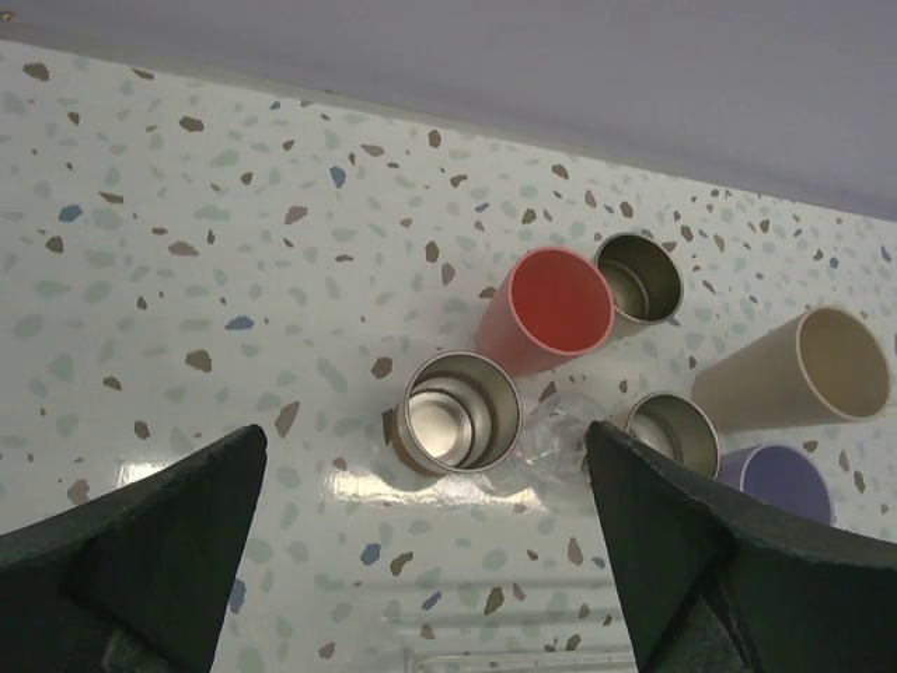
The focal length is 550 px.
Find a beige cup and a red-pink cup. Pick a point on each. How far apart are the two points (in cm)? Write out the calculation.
Beige cup: pixel (761, 391), depth ≈ 41.5 cm
Red-pink cup: pixel (550, 314), depth ≈ 43.3 cm
Difference across the image ≈ 17.0 cm
Depth difference = 43.3 - 41.5 = 1.8 cm
Distance = √(difference across the image² + depth difference²) = √(17.0² + 1.8²) = 17.1 cm
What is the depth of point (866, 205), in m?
0.654
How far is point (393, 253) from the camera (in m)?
0.458
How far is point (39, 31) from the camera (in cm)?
44.3
